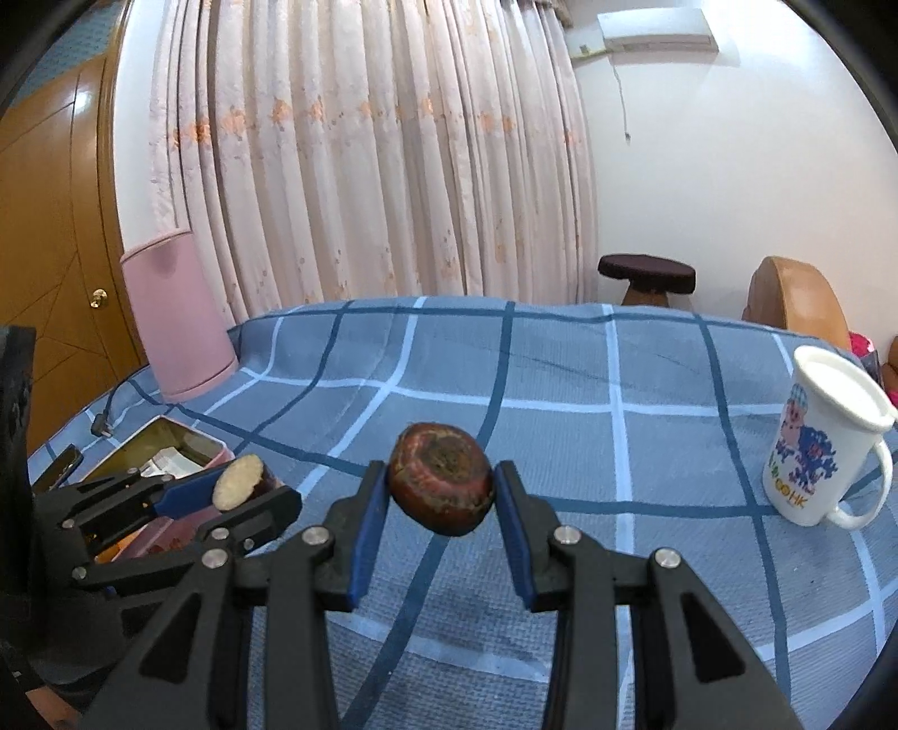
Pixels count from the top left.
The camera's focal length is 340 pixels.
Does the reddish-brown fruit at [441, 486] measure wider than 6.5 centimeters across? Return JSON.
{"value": false}
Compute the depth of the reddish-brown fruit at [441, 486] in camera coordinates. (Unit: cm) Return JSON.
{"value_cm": 10.2}
